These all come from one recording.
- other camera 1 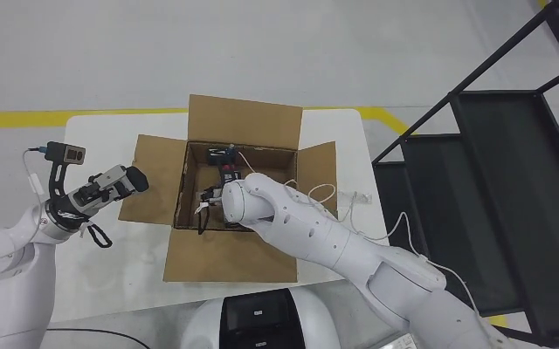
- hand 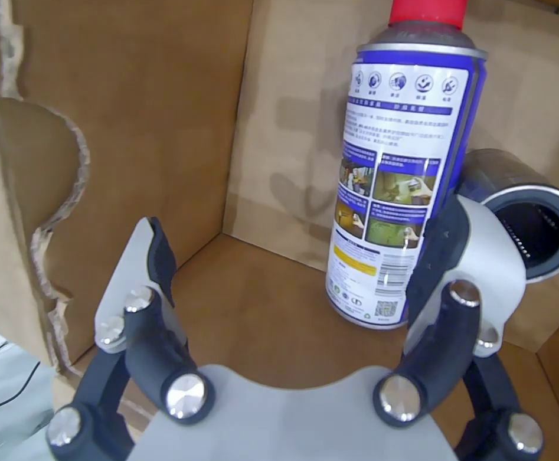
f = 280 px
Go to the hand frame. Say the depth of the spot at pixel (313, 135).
192 millimetres.
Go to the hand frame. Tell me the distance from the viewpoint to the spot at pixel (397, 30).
108 millimetres.
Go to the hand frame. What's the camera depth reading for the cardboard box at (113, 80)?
105 millimetres.
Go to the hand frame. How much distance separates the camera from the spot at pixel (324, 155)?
195 millimetres.
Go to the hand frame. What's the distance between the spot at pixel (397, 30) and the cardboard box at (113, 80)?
117 millimetres.
